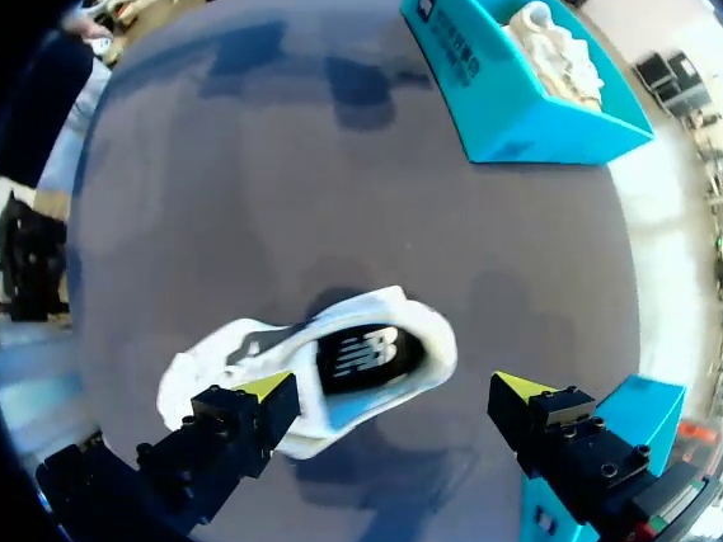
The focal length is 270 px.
Looking through the camera, the surface at (383, 237) is about twenty-seven centimetres away.
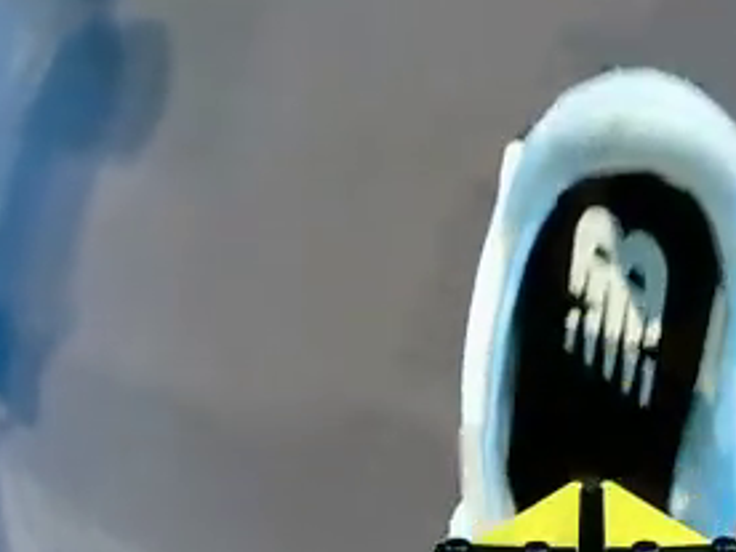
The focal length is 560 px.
Looking through the camera, the surface at (417, 358) is about twenty-three centimetres away.
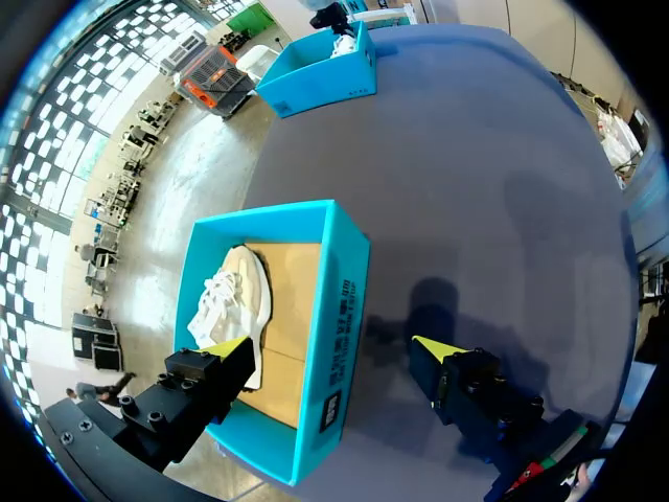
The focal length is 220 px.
Looking through the camera, the surface at (501, 315) is about twenty-four centimetres away.
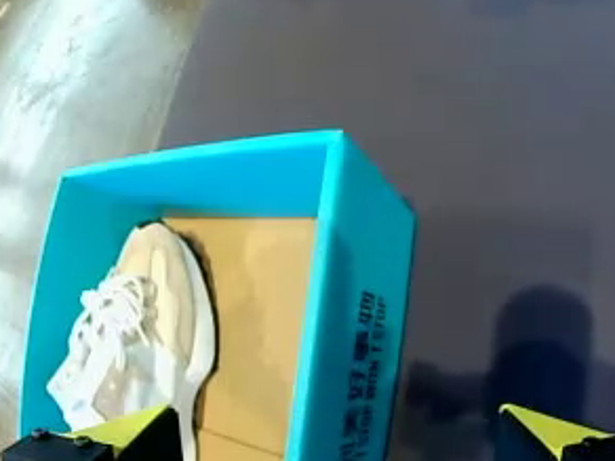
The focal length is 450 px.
Looking through the camera, the surface at (569, 403) is about twenty-six centimetres away.
